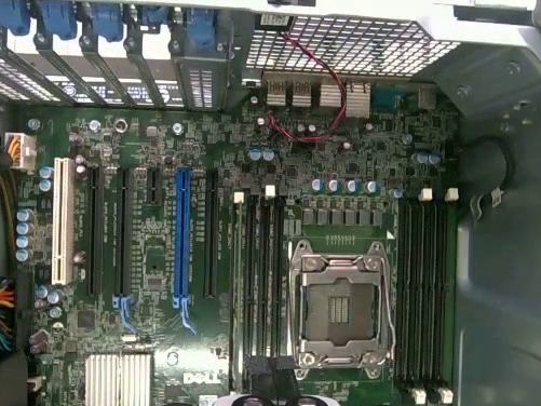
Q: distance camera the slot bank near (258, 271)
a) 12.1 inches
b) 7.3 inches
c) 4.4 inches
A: a)
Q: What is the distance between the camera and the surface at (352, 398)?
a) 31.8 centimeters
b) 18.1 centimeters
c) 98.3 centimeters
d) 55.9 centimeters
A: a)
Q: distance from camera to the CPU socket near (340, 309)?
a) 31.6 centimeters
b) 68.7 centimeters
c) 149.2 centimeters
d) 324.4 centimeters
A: a)
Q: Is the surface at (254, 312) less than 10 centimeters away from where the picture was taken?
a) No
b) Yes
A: a)
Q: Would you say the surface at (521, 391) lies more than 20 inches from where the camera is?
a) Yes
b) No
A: b)
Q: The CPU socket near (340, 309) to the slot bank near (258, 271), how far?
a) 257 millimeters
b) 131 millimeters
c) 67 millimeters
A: c)
